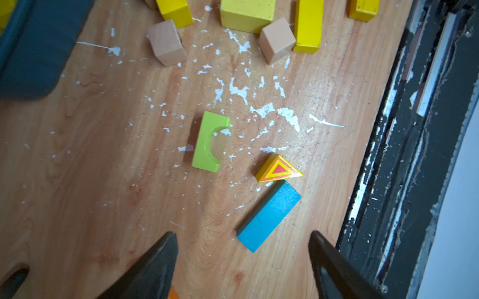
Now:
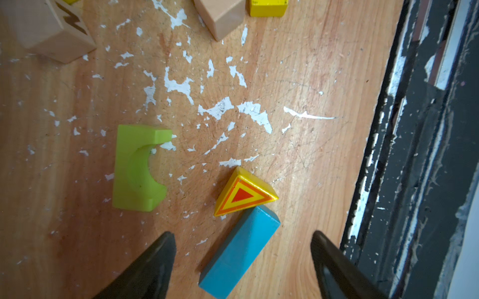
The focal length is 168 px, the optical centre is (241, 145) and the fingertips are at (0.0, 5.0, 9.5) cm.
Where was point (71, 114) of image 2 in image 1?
[162, 101]
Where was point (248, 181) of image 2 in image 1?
[284, 160]
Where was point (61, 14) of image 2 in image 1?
[179, 38]
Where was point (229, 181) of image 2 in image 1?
[267, 161]
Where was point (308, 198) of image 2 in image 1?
[321, 183]
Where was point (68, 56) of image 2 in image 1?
[170, 63]
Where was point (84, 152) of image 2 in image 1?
[167, 128]
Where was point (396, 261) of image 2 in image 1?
[384, 243]
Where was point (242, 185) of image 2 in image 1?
[280, 162]
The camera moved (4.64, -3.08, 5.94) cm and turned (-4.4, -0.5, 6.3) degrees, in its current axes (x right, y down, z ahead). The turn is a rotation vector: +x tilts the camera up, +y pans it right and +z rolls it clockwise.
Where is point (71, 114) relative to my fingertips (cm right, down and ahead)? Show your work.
In image 1: (162, 101)
Lens distortion: small
Corrected for the turn = (162, 101) rotated by (4.4, 0.5, -6.3) degrees = (157, 96)
Disparity in x = 157 - 71 = 86 px
Pixels from centre = 157 - 241 = -84 px
Depth = (focal length · move right - pixels from centre · move ahead) / disparity = (168 · 4.64 - (-84) · 5.94) / 86 = (779.52 - (-498.96)) / 86 = 1278.48 / 86 = 14.9 cm
Right of the camera ≈ -15.2 cm
Down from the camera ≈ -2.5 cm
From the fingertips = (right, down, depth) - fingertips = (-15.2, -2.5, 14.9) - (0.0, 5.0, 9.5) = (-15.2, -7.5, 5.4) cm
Between the fingers? no
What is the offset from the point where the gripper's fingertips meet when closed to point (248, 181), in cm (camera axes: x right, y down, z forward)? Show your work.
In image 1: (284, 160)
Lens distortion: small
Corrected for the turn = (284, 160) rotated by (4.4, 0.5, -6.3) degrees = (286, 142)
Disparity in y = 142 - 181 = -39 px
Pixels from centre = 142 - 145 = -3 px
Depth = (focal length · move down - pixels from centre · move ahead) / disparity = (168 · (-3.08) - (-3) · 5.94) / (-39) = (-517.44 - (-17.82)) / (-39) = -499.62 / (-39) = 12.8 cm
Right of the camera = (x - centre x) · depth / focal length = (248 - 241) · 12.8 / 168 = 0.5 cm
Down from the camera = (y - centre y) · depth / focal length = (181 - 145) · 12.8 / 168 = 2.7 cm
From the fingertips = (right, down, depth) - fingertips = (0.5, 2.7, 12.8) - (0.0, 5.0, 9.5) = (0.5, -2.3, 3.3) cm
Between the fingers? no
